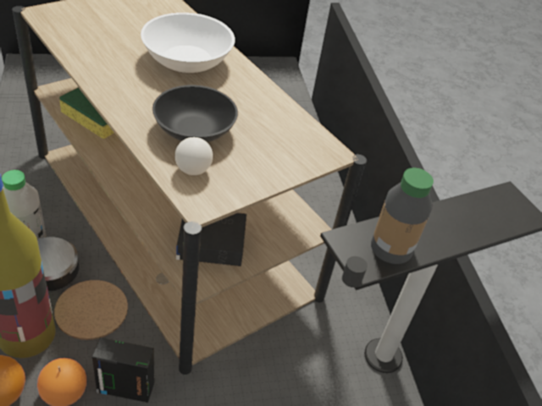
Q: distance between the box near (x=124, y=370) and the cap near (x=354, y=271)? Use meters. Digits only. 0.334
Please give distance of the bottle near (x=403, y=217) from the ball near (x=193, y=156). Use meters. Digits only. 0.239
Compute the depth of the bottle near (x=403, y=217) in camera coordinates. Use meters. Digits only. 0.634
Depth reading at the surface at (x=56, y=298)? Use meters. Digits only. 0.928
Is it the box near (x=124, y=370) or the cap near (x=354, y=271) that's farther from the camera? box
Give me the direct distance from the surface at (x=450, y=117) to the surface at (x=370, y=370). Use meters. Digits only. 1.896
